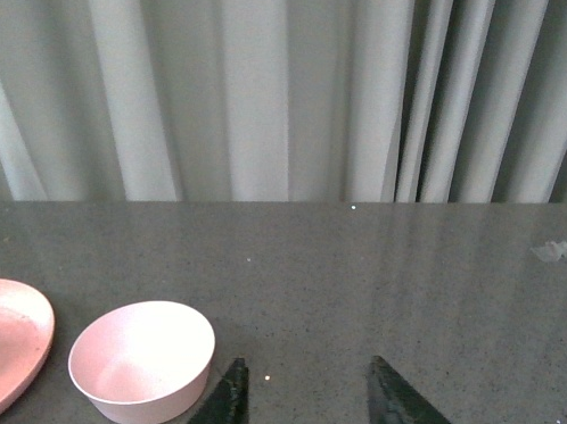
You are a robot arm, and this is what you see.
The gripper tips — how far from the bowl @ (x=140, y=359)?
A) 19 centimetres
B) 35 centimetres
C) 11 centimetres
D) 6 centimetres

B)

